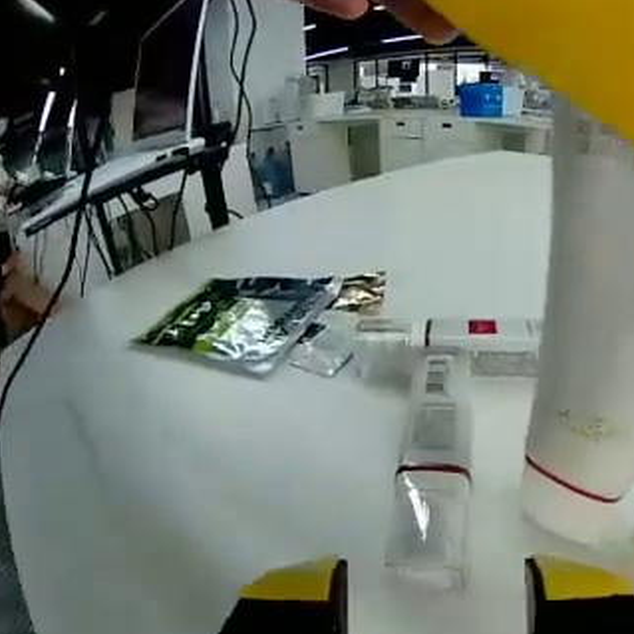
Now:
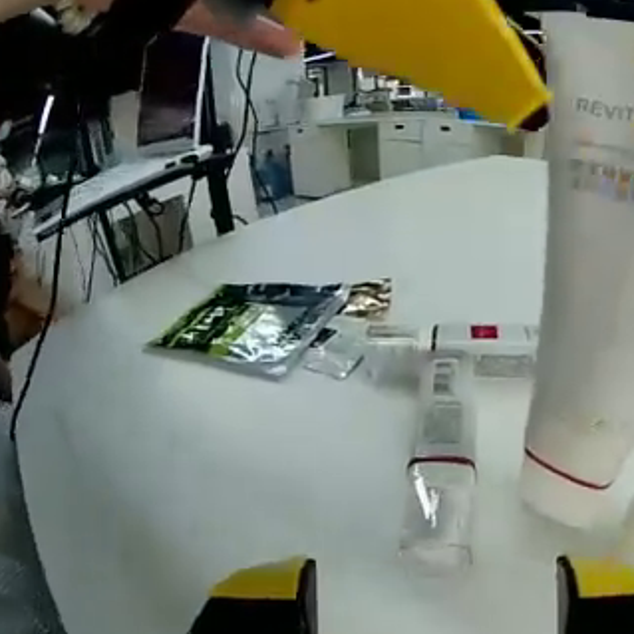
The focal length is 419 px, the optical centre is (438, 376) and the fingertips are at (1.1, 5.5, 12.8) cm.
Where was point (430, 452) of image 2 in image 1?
[420, 459]
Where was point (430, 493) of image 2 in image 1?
[422, 503]
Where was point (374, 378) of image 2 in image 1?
[363, 376]
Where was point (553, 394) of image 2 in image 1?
[559, 396]
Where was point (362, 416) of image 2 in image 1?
[349, 417]
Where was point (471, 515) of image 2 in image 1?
[465, 528]
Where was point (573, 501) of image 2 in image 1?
[579, 515]
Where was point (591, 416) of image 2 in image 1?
[602, 421]
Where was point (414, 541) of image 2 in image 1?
[403, 555]
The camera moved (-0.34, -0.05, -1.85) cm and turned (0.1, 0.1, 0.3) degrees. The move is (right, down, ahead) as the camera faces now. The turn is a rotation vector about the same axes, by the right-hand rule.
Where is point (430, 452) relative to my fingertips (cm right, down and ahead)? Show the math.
Same point in image 1: (420, 459)
Lens distortion: small
Corrected for the turn = (420, 459) rotated by (-0.1, -0.1, -0.3) degrees = (420, 460)
Disparity in x = 420 - 430 = -10 px
Pixels from centre = 420 - 438 = -18 px
Depth = (focal length * move right - pixels from centre * move ahead) / disparity = (419 * (-0.34) - (-18) * (-1.85)) / (-10) = (-142.46 - 33.3) / (-10) = -175.76 / (-10) = 17.6 cm
Right of the camera = (x - centre x) * depth / focal length = (430 - 438) * 17.6 / 419 = -0.3 cm
Down from the camera = (y - centre y) * depth / focal length = (452 - 376) * 17.6 / 419 = 3.2 cm
Offset = (right, down, depth) - fingertips = (-0.3, 3.2, 17.6) - (1.1, 5.5, 12.8) = (-1.4, -2.3, 4.8) cm
Would the fingertips close on that exact spot? no
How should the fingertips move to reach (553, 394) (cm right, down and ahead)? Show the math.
Same point in image 1: (559, 396)
Lens distortion: small
Corrected for the turn = (559, 396) rotated by (-0.1, -0.1, -0.3) degrees = (558, 396)
Disparity in x = 558 - 553 = 5 px, too small to triangulate
Depth by eye ~ 14.1 cm
Right of the camera = (x - centre x) * depth / focal length = (553 - 438) * 14.1 / 419 = 3.9 cm
Down from the camera = (y - centre y) * depth / focal length = (394 - 376) * 14.1 / 419 = 0.6 cm
Offset = (right, down, depth) - fingertips = (3.9, 0.6, 14.1) - (1.1, 5.5, 12.8) = (2.8, -4.9, 1.3) cm
Would the fingertips close on that exact spot? no
